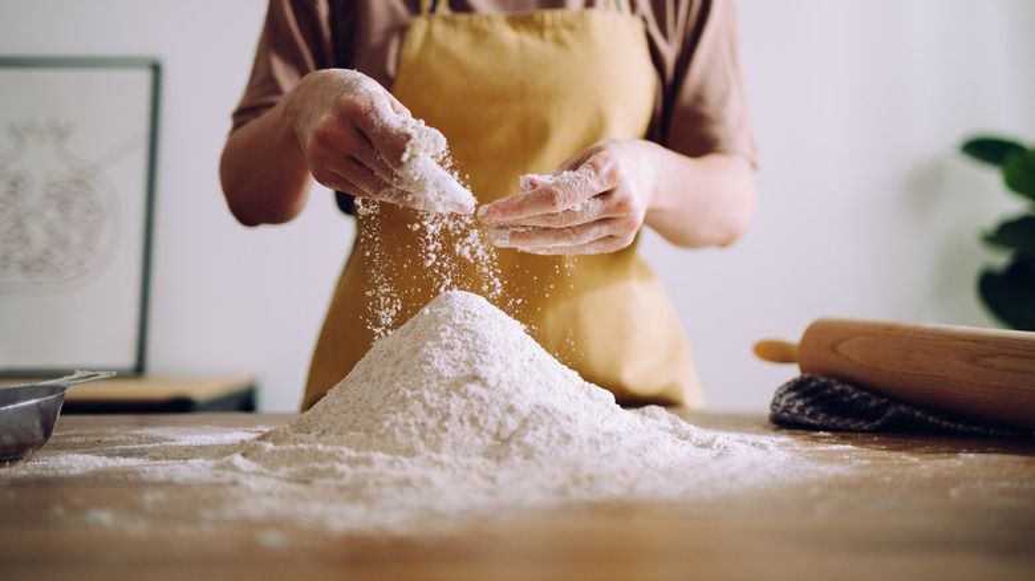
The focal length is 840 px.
**Question:** Tell me which of the gray knitted cloth and the pile of white flour @ <483, 431> is more distant from the lens.
**Answer:** The gray knitted cloth

**Question:** What would the pile of white flour @ <483, 431> measure tip to tip? No need to be exact. Don't use digits.
**Answer:** Thirty-six centimetres

